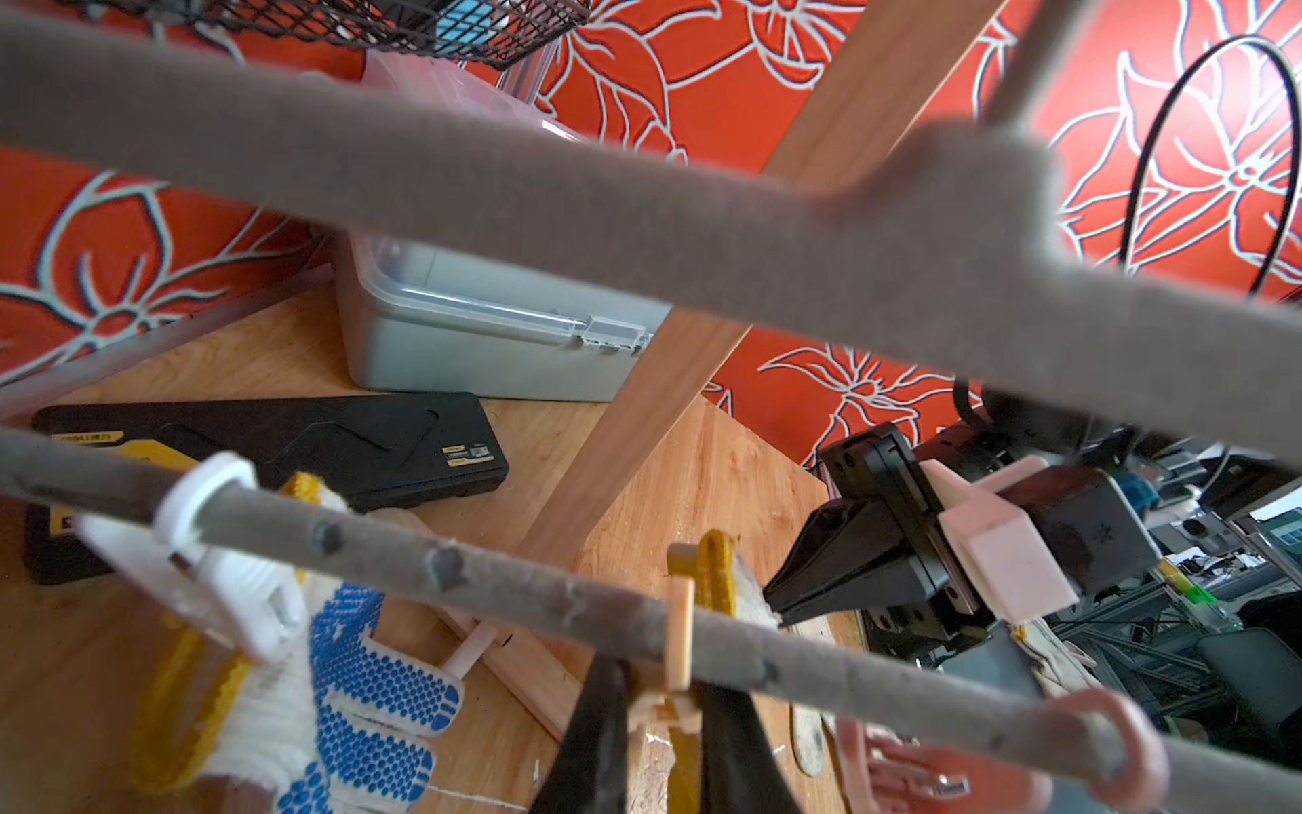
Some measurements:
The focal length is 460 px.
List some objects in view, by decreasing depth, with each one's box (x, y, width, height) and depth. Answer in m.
black tool case: [25, 393, 483, 191], 0.346 m
grey plastic storage box: [335, 233, 335, 168], 0.332 m

